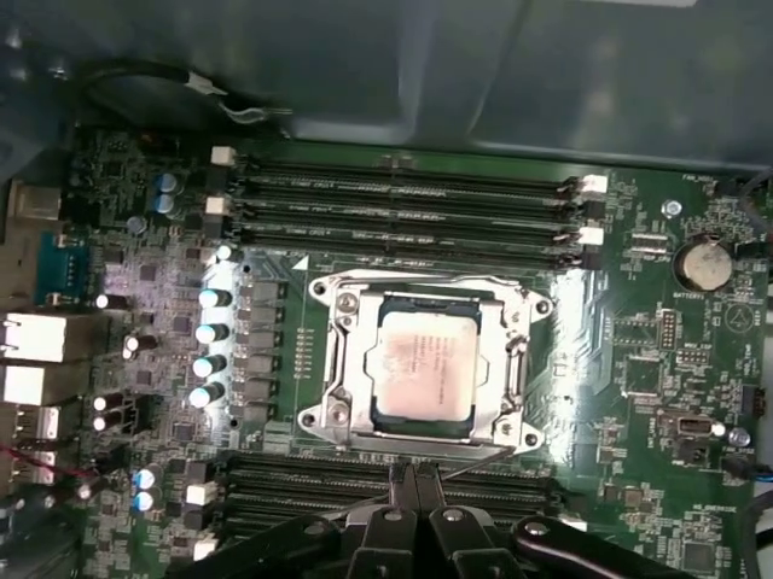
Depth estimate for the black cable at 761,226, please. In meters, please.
0.199 m.
